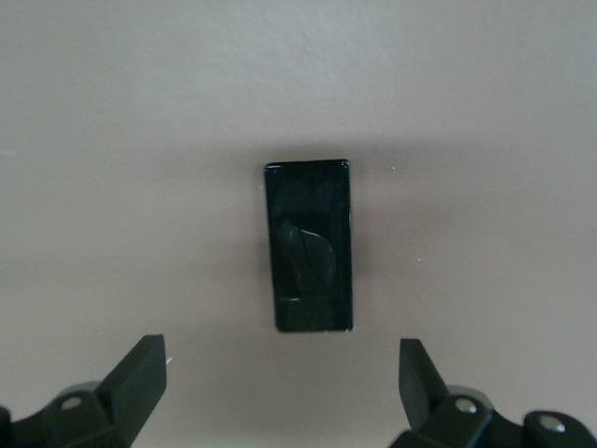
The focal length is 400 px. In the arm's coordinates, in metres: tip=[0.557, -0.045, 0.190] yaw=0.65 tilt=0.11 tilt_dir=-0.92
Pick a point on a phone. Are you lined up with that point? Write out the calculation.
Phone: at (308, 196)
Where the gripper would land: (297, 223)
Offset right in the picture ≈ 0.010 m
Offset up in the picture ≈ 0.024 m
Picture right, in the arm's axes = (cos(yaw), sin(yaw)) = (cos(0.65), sin(0.65)) = (0.796, 0.605)
Picture up, in the arm's axes = (-sin(yaw), cos(yaw)) = (-0.605, 0.796)
Move = offset right * picture right + offset up * picture up = 0.010 * (0.796, 0.605) + 0.024 * (-0.605, 0.796) = (-0.007, 0.025) m
Goal = tip + move = (0.557, -0.045) + (-0.007, 0.025) = (0.550, -0.020) m
Distance to move = sqrt((-0.007)^2 + 0.025^2) = 0.026 m
Lined up (within 0.02 m)? 0.026 >= 0.02, so no
